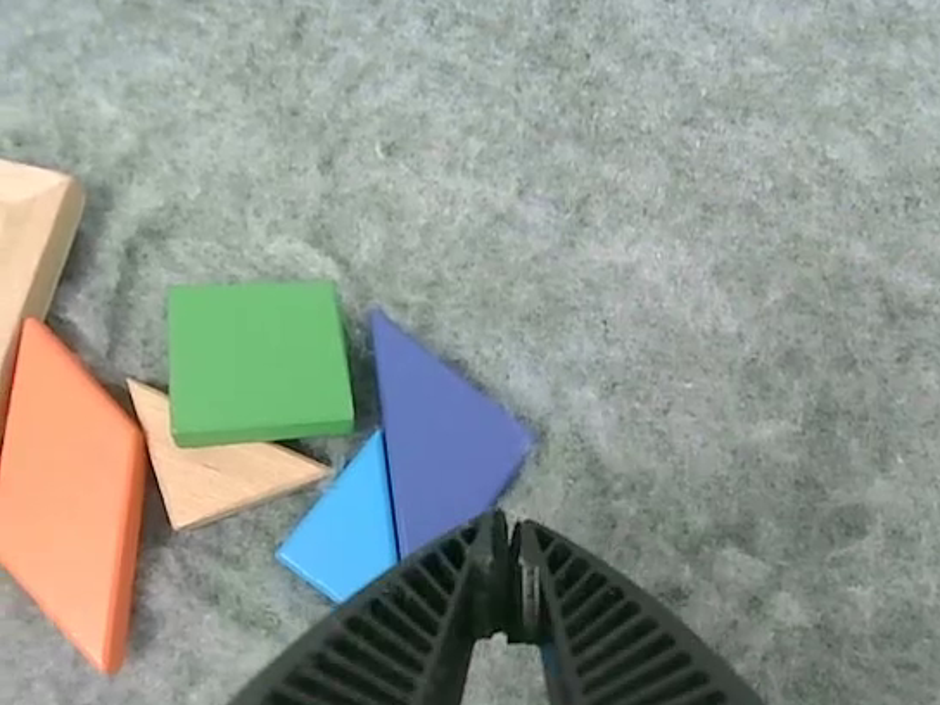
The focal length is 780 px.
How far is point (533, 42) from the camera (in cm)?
21.2
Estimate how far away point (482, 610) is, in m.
0.12
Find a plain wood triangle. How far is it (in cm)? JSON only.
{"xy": [215, 481], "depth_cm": 16.2}
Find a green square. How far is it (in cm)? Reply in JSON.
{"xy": [260, 358], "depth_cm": 16.4}
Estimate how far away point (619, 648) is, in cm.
10.0
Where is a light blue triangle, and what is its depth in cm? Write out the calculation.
Pixel: (346, 533)
Endpoints: (325, 492), (396, 550)
Apparent span = √((396 − 325)² + (550 − 492)²) = 92 px
Actual span ≈ 1.9 cm
Distance = focal length × actual span ÷ apparent span = 780 × 1.9 ÷ 92 = 16.1 cm
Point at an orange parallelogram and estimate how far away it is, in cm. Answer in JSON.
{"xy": [69, 495], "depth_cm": 15.4}
